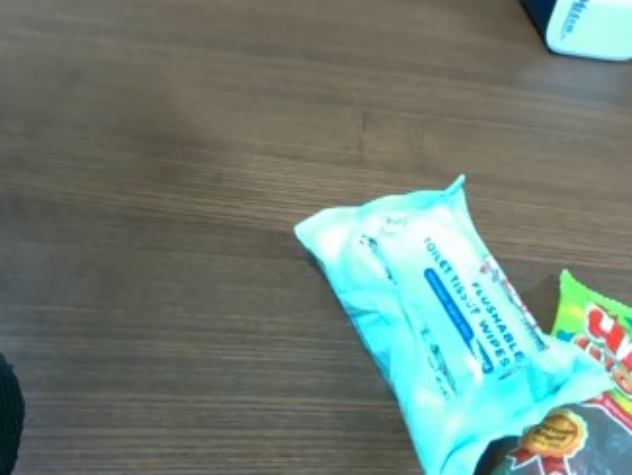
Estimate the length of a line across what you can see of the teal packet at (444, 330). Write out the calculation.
Real span ≈ 11.3 cm
Endpoints: (353, 206), (519, 433)
Apparent span = √((519 − 353)² + (433 − 206)²) = 281 px
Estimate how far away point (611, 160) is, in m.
0.403
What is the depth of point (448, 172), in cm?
36.0
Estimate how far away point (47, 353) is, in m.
0.236
